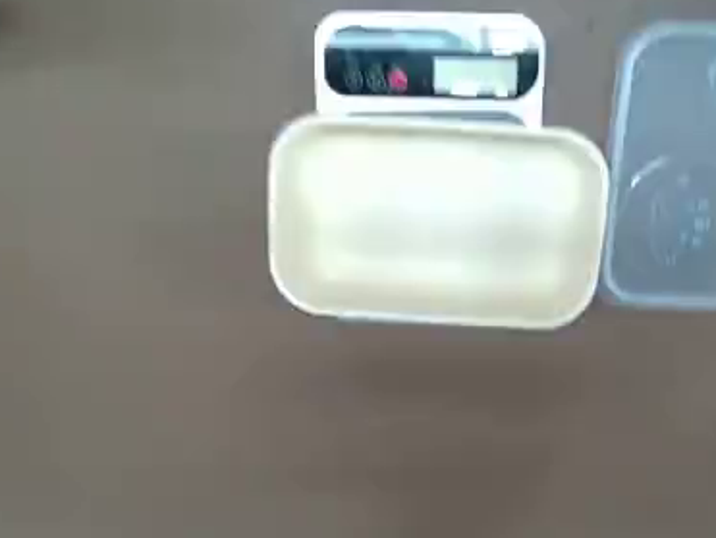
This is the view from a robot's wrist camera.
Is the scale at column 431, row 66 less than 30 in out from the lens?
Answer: yes
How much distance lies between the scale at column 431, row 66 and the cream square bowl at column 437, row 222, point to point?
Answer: about 4.0 in
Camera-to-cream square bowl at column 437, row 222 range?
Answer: about 19.4 in
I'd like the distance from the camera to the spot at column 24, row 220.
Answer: about 22.6 in
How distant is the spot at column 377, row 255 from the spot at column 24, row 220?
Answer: about 10.4 in
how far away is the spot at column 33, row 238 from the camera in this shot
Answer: about 22.6 in
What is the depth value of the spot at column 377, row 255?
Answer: about 19.8 in
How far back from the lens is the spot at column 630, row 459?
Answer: about 22.0 in
